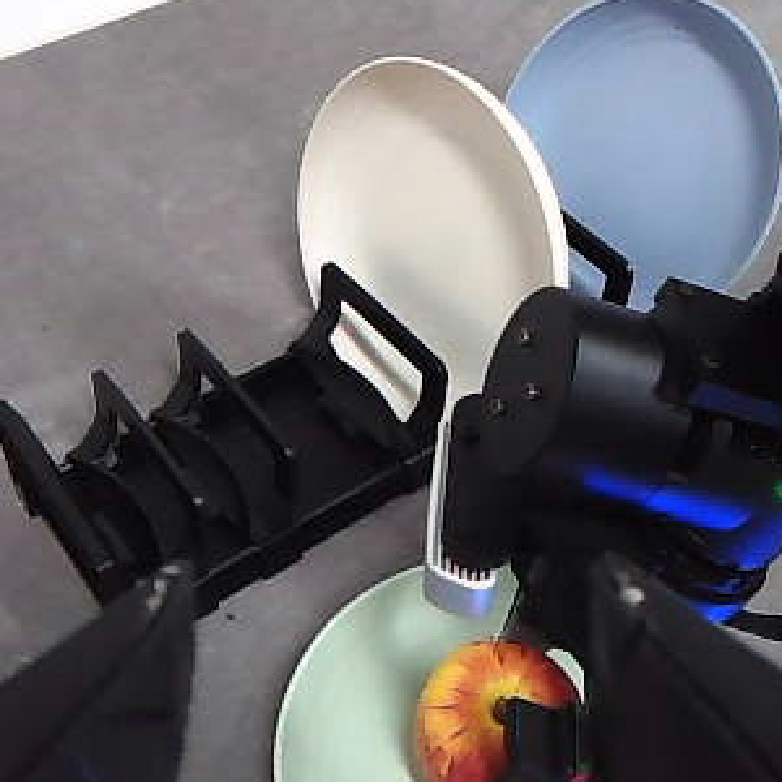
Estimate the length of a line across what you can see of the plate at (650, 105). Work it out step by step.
Actual size ≈ 18.1 cm
Opposite edges: (596, 3), (741, 271)
Apparent size = sqrt((741 - 596)^2 + (271 - 3)^2) = 305 px
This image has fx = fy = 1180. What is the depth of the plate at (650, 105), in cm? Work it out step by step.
Distance from the camera = focal length * actual size / apparent size = 1180 * 18.1 / 305 = 70.0 cm
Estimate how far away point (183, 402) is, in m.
0.640
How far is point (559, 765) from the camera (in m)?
0.099
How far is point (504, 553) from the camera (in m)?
0.418
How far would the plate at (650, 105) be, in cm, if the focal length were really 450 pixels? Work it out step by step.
Distance from the camera = focal length * actual size / apparent size = 450 * 18.1 / 305 = 26.7 cm
